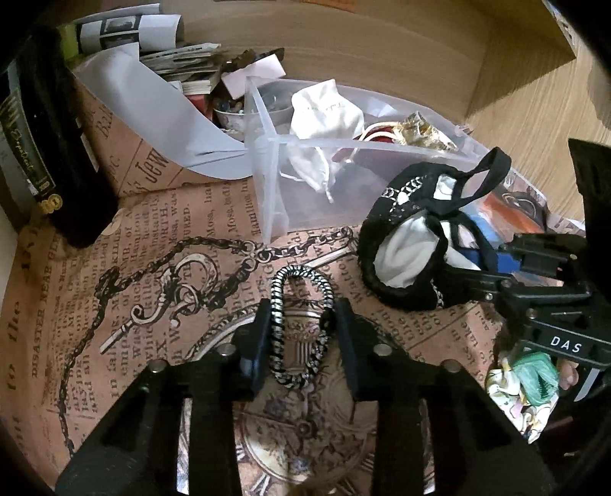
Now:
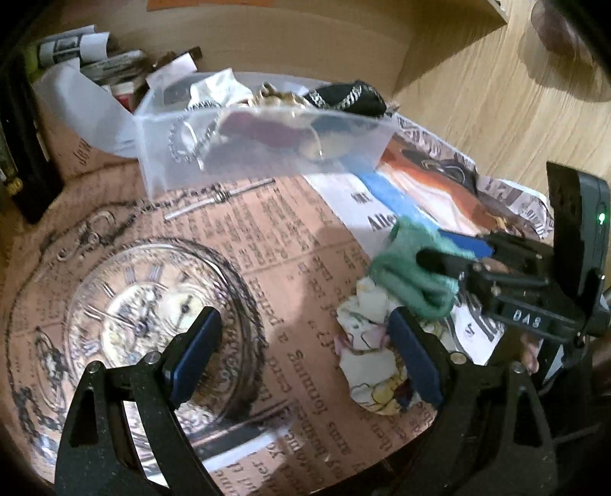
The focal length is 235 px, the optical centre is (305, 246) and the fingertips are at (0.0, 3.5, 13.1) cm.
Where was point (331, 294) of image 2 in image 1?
[478, 359]
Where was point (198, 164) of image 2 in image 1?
[328, 201]
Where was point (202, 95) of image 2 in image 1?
[310, 109]
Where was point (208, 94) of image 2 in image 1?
[315, 109]
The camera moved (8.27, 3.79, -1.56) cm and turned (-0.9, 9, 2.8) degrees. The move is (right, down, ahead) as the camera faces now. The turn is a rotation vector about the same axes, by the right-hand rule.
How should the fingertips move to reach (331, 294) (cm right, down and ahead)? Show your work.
Same point in image 1: (478, 359)
Lens distortion: too large to triangulate
Estimated depth: about 14.5 cm
Right of the camera = (x - centre x) * depth / focal length = (331 - 305) * 14.5 / 235 = 1.6 cm
Down from the camera = (y - centre y) * depth / focal length = (294 - 246) * 14.5 / 235 = 3.0 cm
Offset = (right, down, depth) - fingertips = (1.6, 3.0, 14.5) - (0.0, 3.5, 13.1) = (1.6, -0.5, 1.4) cm
Between the fingers? no
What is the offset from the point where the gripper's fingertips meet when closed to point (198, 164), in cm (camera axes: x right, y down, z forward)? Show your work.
Same point in image 1: (328, 201)
Lens distortion: too large to triangulate
Estimated depth: about 17.1 cm
Right of the camera: about -8.8 cm
Down from the camera: about -6.8 cm
Offset = (right, down, depth) - fingertips = (-8.8, -6.8, 17.1) - (0.0, 3.5, 13.1) = (-8.8, -10.3, 4.0) cm
Between the fingers? no
